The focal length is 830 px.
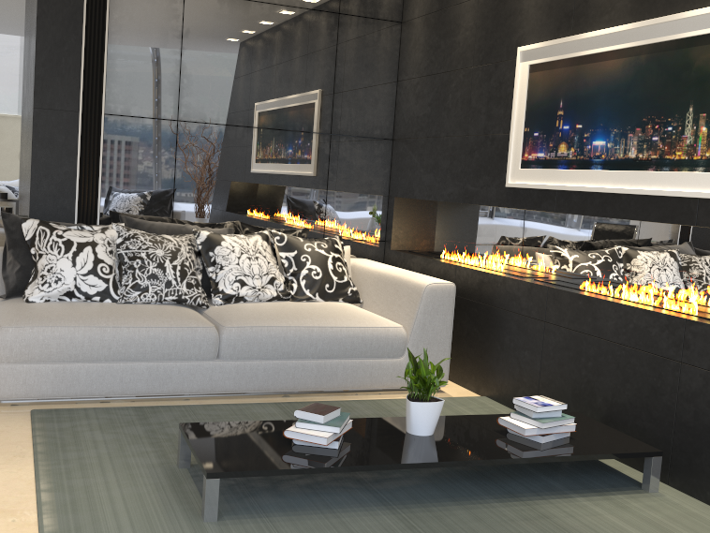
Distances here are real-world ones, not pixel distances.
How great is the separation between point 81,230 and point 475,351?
8.23 ft

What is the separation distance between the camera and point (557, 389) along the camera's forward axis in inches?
176

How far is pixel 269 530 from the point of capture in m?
2.93

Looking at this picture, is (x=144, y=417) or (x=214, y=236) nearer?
(x=144, y=417)

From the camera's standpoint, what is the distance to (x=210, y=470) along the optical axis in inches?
116

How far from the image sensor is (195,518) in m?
2.97

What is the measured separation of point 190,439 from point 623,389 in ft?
6.80

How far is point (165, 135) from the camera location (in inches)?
222

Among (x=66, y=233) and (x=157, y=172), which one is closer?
(x=66, y=233)

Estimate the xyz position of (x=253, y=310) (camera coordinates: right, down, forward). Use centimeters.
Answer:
(-60, 26, 490)

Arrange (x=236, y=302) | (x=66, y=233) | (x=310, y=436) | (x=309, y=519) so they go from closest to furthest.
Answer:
(x=309, y=519), (x=310, y=436), (x=66, y=233), (x=236, y=302)

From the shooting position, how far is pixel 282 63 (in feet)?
19.4

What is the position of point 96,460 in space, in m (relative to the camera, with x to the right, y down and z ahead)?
(-1.09, 0.82, 3.46)

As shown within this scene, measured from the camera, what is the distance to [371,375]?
194 inches

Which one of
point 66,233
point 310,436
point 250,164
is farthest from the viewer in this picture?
point 250,164

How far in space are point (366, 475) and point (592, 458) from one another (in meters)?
0.94

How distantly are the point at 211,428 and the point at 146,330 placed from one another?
1117 millimetres

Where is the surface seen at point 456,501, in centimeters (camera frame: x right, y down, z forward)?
(40, 94, 336)

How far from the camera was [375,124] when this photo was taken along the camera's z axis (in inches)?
247

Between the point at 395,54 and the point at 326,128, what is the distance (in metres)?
0.79

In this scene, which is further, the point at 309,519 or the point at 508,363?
the point at 508,363

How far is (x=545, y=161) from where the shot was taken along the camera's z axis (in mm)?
4607

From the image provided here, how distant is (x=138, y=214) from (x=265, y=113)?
116 cm
